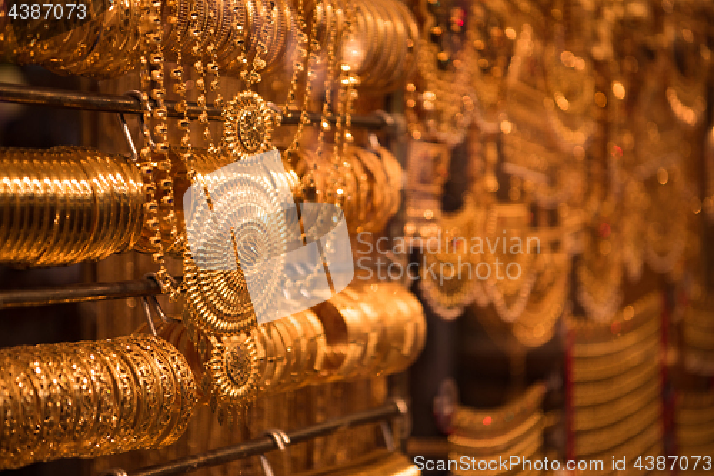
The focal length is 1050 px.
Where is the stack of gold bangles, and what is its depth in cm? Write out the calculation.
Pixel: (307, 346)
Opposite edges: (196, 372), (424, 320)
Apparent size = √((424 − 196)² + (372 − 320)²) = 234 px
Actual size ≈ 11.1 cm
Distance = focal length × actual size ÷ apparent size = 1050 × 11.1 ÷ 234 = 49.8 cm
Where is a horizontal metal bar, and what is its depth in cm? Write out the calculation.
Pixel: (267, 442)
Opposite edges: (102, 473), (404, 408)
Apparent size = √((404 − 102)² + (473 − 408)²) = 309 px
Actual size ≈ 14.0 cm
Distance = focal length × actual size ÷ apparent size = 1050 × 14.0 ÷ 309 = 47.6 cm
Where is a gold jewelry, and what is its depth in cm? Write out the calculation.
Pixel: (247, 126)
Opposite edges: (244, 157), (250, 92)
Apparent size = √((250 − 244)² + (157 − 92)²) = 65 px
Actual size ≈ 2.9 cm
Distance = focal length × actual size ÷ apparent size = 1050 × 2.9 ÷ 65 = 46.8 cm
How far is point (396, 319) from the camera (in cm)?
52.4
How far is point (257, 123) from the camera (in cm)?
46.3
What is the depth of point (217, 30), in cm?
44.7
